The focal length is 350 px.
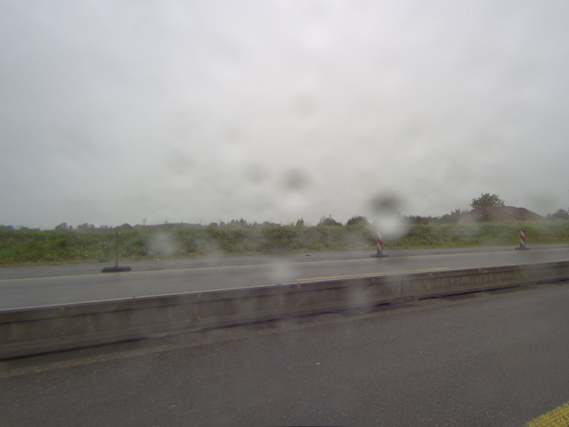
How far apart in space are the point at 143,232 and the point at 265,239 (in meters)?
6.84

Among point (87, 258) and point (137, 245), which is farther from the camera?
point (137, 245)

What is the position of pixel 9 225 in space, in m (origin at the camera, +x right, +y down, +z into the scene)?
(-13.16, 0.57, 17.77)

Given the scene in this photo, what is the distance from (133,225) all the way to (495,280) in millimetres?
21526

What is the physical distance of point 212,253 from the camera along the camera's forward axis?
1762 cm

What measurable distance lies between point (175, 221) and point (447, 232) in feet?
72.0

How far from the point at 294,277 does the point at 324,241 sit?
14407mm

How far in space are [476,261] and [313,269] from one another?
462 centimetres

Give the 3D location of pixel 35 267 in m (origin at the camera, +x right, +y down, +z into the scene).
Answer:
(-7.99, 1.66, 11.83)

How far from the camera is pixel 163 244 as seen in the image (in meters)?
19.1

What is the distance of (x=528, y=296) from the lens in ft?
22.0

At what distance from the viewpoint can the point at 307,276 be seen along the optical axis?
30.2 ft

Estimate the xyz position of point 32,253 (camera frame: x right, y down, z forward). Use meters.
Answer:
(-11.23, 1.74, 16.50)

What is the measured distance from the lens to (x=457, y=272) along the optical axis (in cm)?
719

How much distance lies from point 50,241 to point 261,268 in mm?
12264

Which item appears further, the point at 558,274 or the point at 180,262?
the point at 180,262

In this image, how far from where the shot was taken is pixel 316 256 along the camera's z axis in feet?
46.1

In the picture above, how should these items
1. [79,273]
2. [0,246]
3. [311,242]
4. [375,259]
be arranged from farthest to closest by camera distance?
[311,242], [0,246], [375,259], [79,273]

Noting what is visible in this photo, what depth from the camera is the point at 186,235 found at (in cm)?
2032

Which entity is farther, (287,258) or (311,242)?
(311,242)

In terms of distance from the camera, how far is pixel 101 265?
11.2m

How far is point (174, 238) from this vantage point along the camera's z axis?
19.9m

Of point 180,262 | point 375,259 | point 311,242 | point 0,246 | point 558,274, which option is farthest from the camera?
point 311,242
